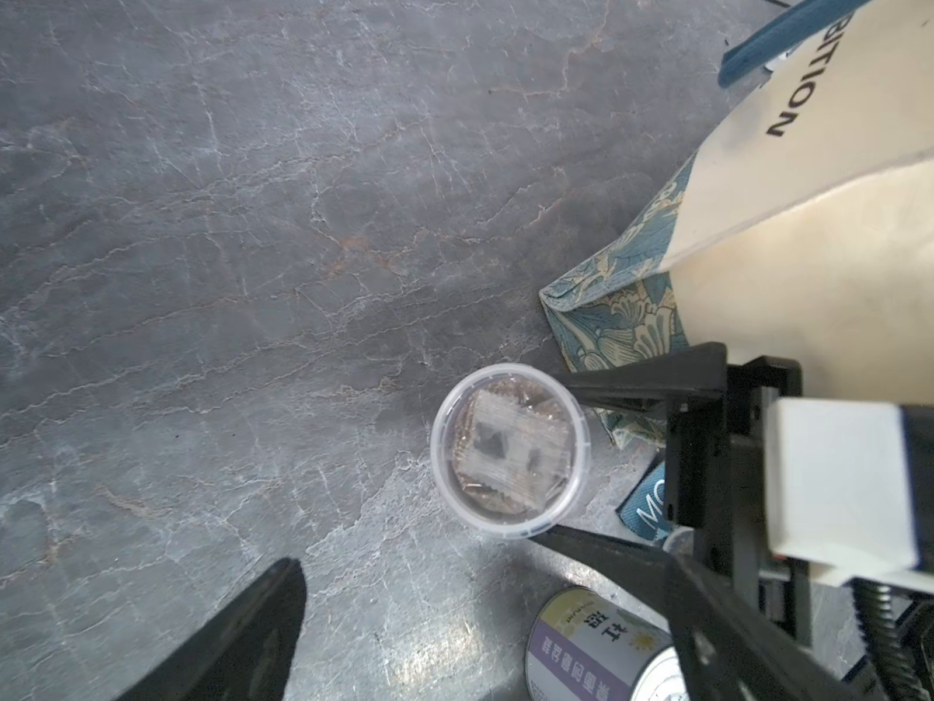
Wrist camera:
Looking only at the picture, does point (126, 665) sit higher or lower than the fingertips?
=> lower
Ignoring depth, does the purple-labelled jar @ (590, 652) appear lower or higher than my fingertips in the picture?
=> lower
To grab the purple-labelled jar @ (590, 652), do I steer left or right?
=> right
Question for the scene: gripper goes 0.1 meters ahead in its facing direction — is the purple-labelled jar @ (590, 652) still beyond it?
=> no
